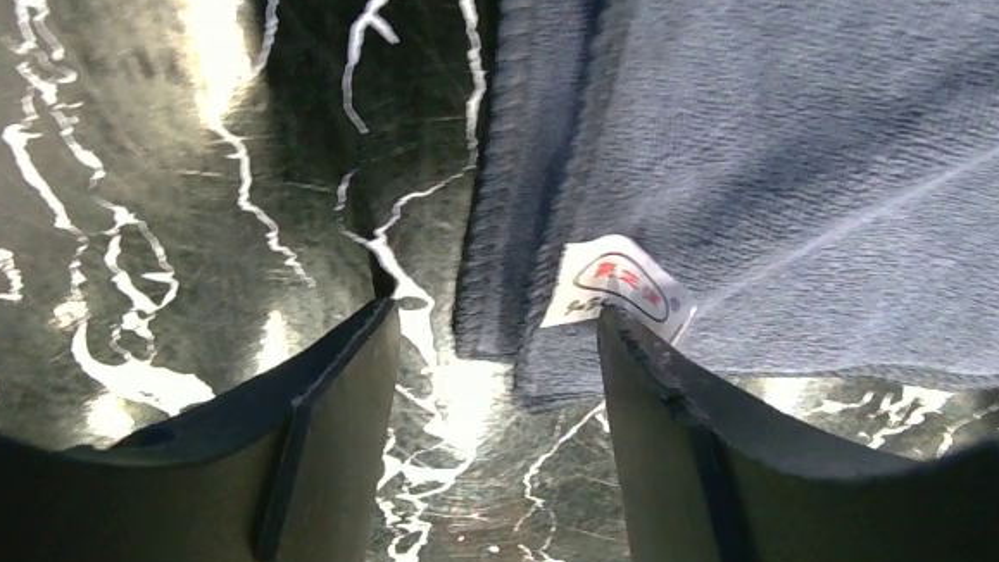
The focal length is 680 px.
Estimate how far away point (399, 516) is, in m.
0.207
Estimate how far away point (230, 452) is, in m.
0.064
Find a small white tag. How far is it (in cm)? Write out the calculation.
Position in the image: (604, 271)
Edge pixels: (558, 278), (689, 295)
Apparent span = √((689 − 558)² + (295 − 278)²) = 132 px
Actual span ≈ 3.1 cm
Depth = focal length × actual span / apparent span = 680 × 3.1 / 132 = 16.0 cm
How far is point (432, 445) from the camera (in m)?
0.188
